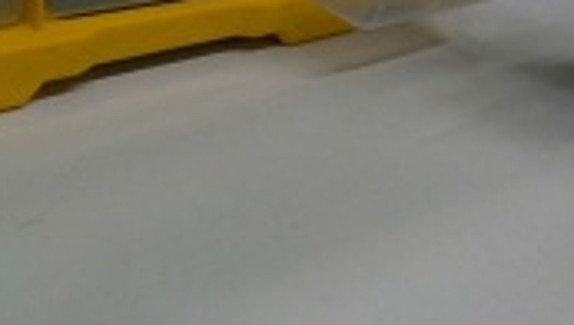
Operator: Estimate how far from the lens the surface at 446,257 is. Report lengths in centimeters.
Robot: Roughly 24.3 centimeters.
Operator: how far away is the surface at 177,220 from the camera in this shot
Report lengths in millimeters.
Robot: The camera is 225 millimeters from the surface at 177,220.
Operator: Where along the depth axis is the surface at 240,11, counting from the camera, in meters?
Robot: The surface at 240,11 sits about 0.323 meters away.
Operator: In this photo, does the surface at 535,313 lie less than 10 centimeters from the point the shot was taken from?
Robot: nope
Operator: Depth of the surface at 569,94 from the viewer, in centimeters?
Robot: 38.1 centimeters.
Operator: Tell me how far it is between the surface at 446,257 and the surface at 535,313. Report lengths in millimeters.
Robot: About 32 millimeters, straight-line.
